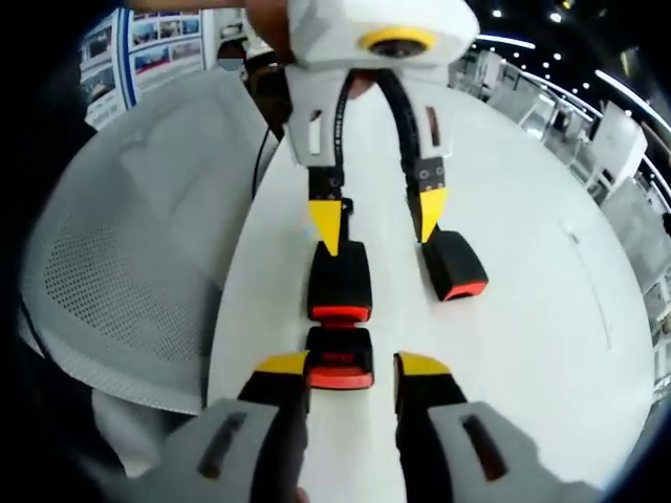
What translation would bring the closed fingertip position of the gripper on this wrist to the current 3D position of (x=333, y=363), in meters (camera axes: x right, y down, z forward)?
(-0.009, 0.008, 0.007)

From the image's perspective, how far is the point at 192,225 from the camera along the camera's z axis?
19.0 cm

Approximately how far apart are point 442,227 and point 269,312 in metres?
0.21

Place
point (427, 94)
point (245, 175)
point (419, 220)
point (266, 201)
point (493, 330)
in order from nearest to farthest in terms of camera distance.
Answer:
point (427, 94), point (419, 220), point (493, 330), point (266, 201), point (245, 175)

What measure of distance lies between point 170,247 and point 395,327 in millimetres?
214

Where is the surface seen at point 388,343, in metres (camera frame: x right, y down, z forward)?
(0.038, 0.071, 0.168)

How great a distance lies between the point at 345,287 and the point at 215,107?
0.29m

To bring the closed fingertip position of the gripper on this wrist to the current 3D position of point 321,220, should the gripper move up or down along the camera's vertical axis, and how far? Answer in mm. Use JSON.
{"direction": "up", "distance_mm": 85}

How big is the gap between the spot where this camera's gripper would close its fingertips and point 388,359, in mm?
52

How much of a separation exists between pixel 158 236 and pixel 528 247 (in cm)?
44.6

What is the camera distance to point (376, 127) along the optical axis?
426 mm

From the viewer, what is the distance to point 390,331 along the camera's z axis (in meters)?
0.17

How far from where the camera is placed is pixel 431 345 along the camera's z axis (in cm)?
16.7

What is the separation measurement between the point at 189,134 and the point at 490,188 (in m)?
0.46

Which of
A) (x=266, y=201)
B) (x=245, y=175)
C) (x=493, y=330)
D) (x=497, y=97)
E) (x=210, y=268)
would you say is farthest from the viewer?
(x=497, y=97)

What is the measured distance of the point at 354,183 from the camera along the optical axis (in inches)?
11.37

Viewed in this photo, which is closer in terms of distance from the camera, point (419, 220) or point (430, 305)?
point (419, 220)

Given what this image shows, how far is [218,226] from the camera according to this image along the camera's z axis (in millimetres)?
232

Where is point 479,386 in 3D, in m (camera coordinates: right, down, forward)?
(0.121, 0.114, 0.142)

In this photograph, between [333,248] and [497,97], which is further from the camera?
[497,97]

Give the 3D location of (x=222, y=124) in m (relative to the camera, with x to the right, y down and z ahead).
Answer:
(-0.166, -0.183, 0.234)

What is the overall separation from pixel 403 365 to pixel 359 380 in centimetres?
5.0

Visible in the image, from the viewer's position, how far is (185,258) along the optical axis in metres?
0.18

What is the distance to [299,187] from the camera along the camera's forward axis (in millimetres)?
280

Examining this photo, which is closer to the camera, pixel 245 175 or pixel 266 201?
pixel 266 201

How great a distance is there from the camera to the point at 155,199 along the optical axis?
0.462 feet

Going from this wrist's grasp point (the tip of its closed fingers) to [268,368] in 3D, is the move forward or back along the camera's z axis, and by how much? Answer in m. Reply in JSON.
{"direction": "back", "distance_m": 0.041}
